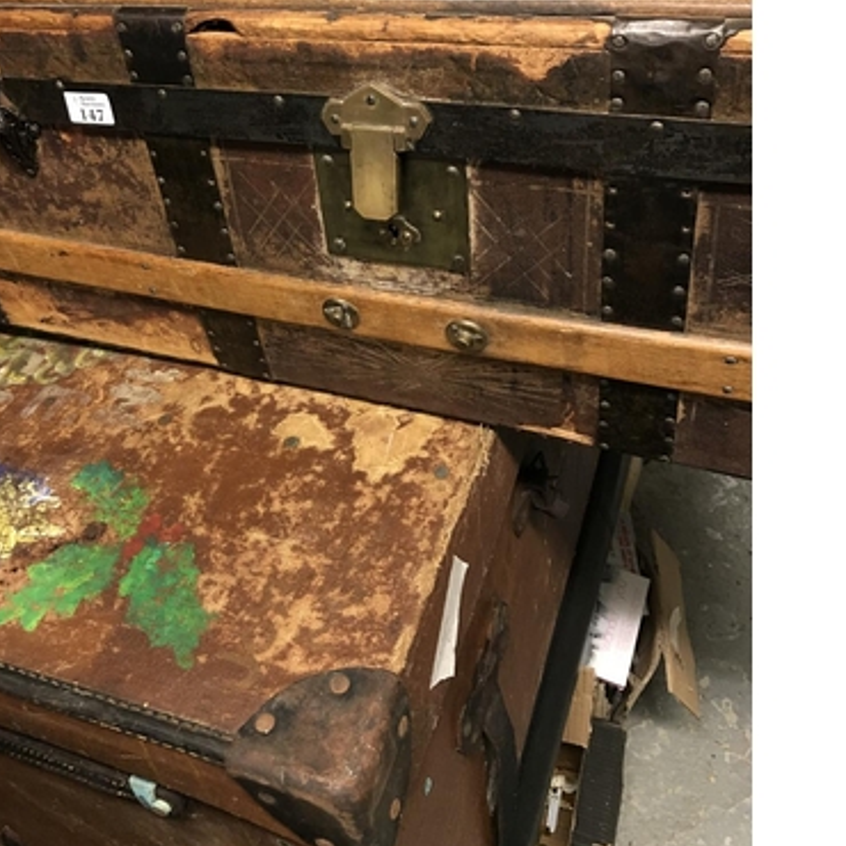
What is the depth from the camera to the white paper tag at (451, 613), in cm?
105.3
